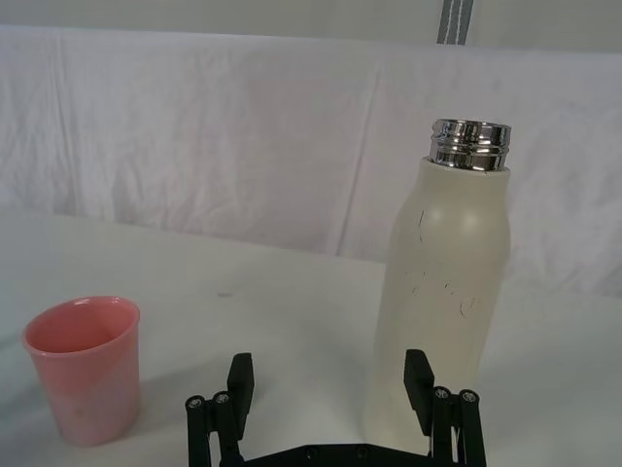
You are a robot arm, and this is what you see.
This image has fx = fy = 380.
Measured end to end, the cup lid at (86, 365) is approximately 0.101m.
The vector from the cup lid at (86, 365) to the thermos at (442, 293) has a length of 0.214m.
